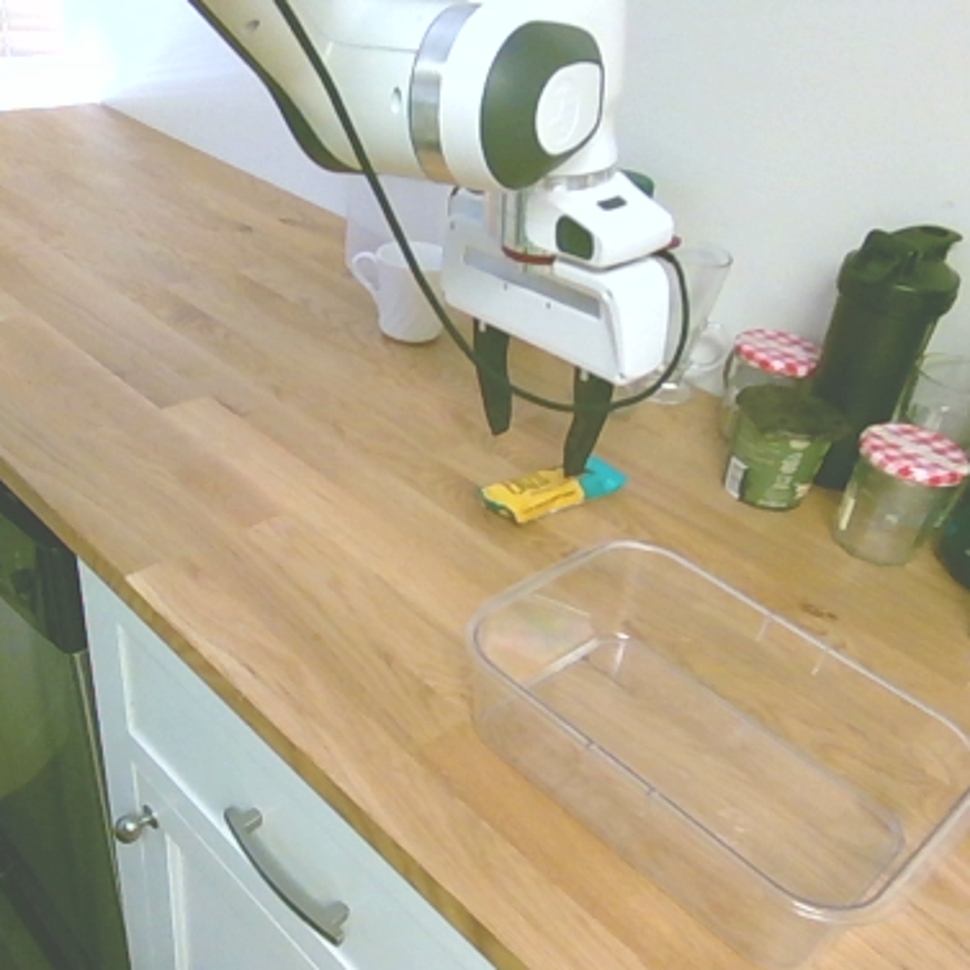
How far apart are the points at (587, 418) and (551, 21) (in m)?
0.263
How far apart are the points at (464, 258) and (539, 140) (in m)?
0.208
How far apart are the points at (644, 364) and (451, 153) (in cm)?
19.2
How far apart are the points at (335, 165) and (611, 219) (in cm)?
17.3
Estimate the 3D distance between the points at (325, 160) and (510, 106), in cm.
14.0
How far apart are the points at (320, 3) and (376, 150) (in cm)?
7.9
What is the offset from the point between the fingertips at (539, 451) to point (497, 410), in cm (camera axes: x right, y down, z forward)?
-3.2, -3.4, 0.9
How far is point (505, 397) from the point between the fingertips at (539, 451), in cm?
5.1
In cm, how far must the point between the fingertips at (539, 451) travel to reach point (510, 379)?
6.1
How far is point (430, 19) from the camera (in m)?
0.542
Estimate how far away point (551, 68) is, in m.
0.523
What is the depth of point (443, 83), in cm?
53.0
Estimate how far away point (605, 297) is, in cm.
63.8
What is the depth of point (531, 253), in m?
0.670
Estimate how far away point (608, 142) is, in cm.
62.8
